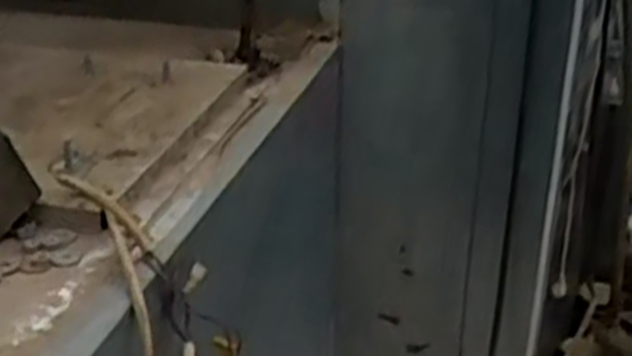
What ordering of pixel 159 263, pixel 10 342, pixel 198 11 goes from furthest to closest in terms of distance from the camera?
pixel 198 11 → pixel 159 263 → pixel 10 342

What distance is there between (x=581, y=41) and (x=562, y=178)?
0.37 metres

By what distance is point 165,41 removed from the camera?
934 millimetres

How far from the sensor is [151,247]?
55.9 cm

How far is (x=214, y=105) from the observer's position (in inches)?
28.93

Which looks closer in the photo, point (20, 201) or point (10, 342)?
point (10, 342)

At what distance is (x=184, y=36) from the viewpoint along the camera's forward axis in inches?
36.83

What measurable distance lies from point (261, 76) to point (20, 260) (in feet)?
1.11

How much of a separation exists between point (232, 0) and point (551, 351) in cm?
218.1

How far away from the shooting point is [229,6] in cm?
91.0

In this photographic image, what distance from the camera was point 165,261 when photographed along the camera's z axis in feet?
1.82

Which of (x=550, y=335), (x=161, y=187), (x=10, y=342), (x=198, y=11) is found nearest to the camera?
(x=10, y=342)

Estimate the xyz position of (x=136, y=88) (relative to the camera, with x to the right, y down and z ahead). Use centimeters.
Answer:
(-14.0, -7.0, 74.7)

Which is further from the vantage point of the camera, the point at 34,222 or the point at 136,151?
the point at 136,151

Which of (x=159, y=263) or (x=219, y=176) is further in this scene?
(x=219, y=176)

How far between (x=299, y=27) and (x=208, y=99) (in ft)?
0.69

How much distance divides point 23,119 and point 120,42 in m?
0.25

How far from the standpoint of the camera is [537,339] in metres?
2.75

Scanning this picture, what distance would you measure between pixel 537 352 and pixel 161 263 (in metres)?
2.40

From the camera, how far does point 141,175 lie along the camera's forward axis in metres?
0.62

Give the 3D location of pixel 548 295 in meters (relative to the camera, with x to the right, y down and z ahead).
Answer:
(0.630, 0.319, 2.701)

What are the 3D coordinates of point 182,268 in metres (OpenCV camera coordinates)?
(-0.078, 0.053, 0.558)

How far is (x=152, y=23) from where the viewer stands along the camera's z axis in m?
0.94
